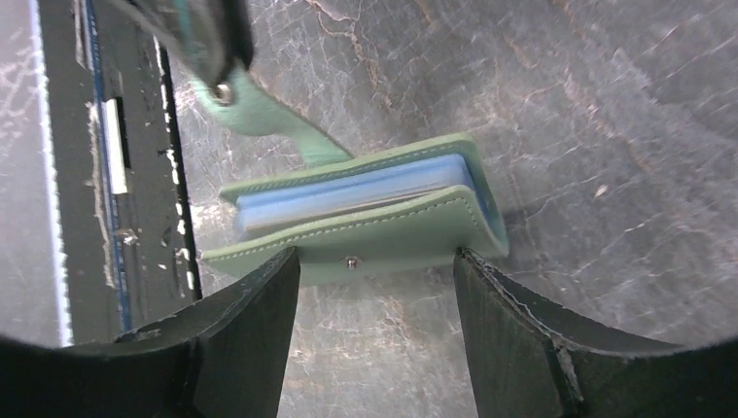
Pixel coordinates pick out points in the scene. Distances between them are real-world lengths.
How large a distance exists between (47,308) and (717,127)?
16.31 inches

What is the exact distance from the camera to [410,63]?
213 mm

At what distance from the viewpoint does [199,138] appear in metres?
0.267

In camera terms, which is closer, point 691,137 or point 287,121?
point 287,121

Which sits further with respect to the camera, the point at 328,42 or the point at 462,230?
the point at 328,42

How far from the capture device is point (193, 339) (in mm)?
72

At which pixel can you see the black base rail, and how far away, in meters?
(106,169), 0.297 meters

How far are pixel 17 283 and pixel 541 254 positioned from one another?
0.377 m

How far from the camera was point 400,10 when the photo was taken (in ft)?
0.715

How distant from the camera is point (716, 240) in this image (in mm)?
157

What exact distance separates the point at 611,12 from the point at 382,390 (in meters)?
0.203

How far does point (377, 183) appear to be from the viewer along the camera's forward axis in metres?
0.144

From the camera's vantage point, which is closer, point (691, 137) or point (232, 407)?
point (232, 407)

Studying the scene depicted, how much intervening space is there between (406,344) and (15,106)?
36.7 cm

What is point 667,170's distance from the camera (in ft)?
0.542

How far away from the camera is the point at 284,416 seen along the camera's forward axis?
0.229 metres

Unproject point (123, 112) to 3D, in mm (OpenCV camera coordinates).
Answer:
(-172, -68, 297)

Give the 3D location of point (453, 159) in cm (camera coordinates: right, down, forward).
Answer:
(2.8, -1.6, 13.8)
